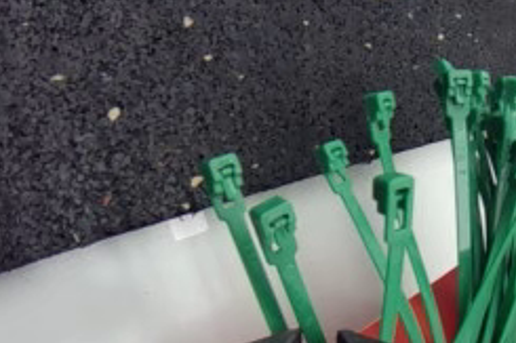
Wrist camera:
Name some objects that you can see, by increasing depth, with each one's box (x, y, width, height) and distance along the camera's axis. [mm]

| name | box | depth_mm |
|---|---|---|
| green cable tie | [364, 90, 32, 85] | 135 |
| green cable tie | [436, 59, 42, 259] | 142 |

